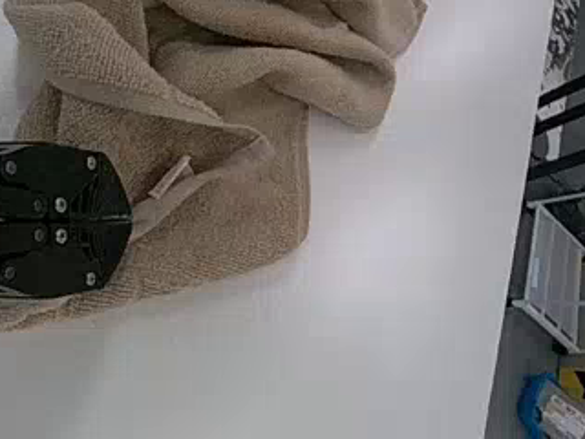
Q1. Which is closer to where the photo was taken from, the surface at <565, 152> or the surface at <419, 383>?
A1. I'd say the surface at <419, 383>.

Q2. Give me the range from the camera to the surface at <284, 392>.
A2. 23 cm.

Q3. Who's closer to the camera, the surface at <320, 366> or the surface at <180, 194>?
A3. That would be the surface at <180, 194>.

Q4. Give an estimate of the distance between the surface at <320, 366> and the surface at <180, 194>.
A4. Around 14 cm, point to point.

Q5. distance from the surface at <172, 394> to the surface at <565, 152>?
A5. I get 274 cm.

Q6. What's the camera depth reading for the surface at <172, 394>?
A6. Its depth is about 20 cm.

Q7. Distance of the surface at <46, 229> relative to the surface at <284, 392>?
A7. approx 16 cm

